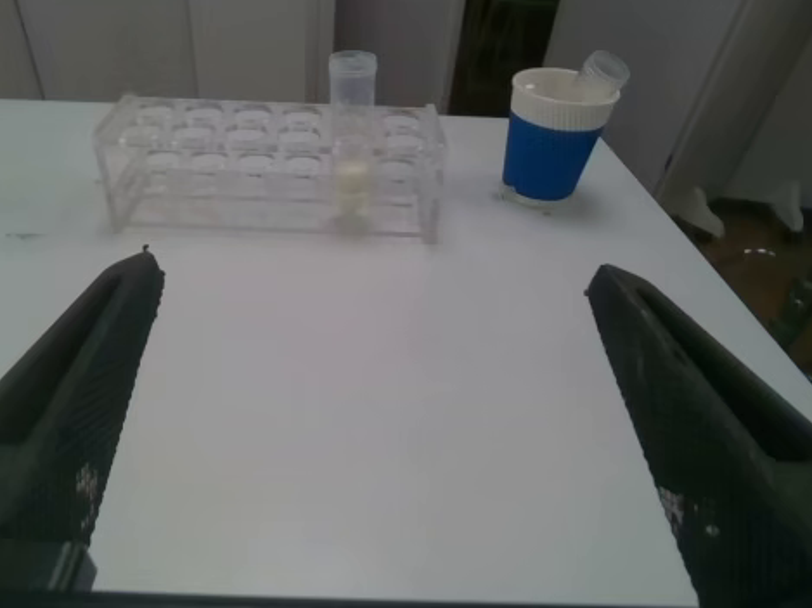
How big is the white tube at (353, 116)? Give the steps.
Physical size: about 12.4 cm
Edge pixels: (352, 50), (357, 232)
Size in pixels = sqrt((357 - 352)^2 + (232 - 50)^2) = 182 px
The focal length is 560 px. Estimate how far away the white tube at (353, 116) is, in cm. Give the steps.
Distance = focal length * physical size / size in pixels = 560 * 12.4 / 182 = 38.2 cm
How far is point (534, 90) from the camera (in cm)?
43.7
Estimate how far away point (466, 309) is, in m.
0.358
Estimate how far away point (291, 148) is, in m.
0.396
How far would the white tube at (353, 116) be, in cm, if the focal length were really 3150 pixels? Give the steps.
Distance = focal length * physical size / size in pixels = 3150 * 12.4 / 182 = 214.6 cm
